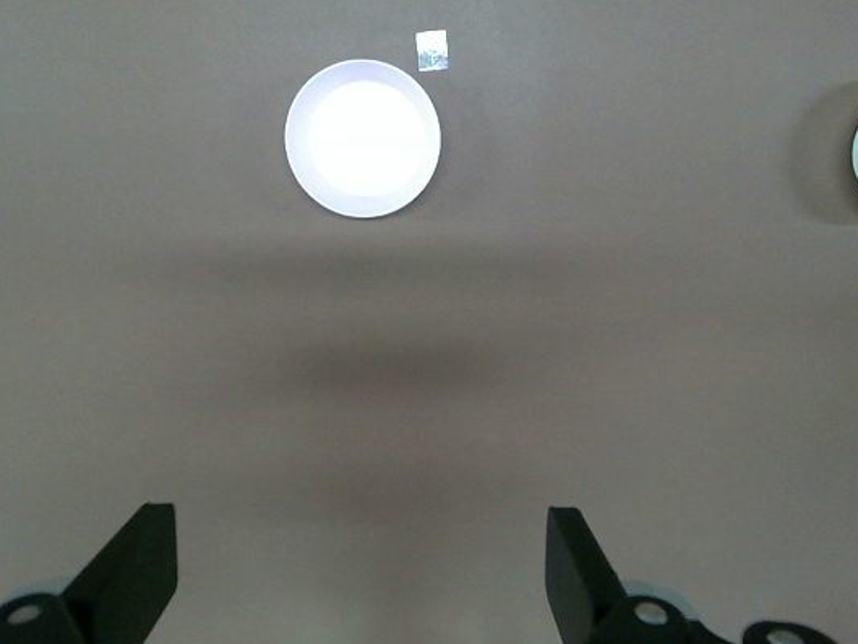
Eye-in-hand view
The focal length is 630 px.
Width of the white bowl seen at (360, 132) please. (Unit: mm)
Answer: 126 millimetres
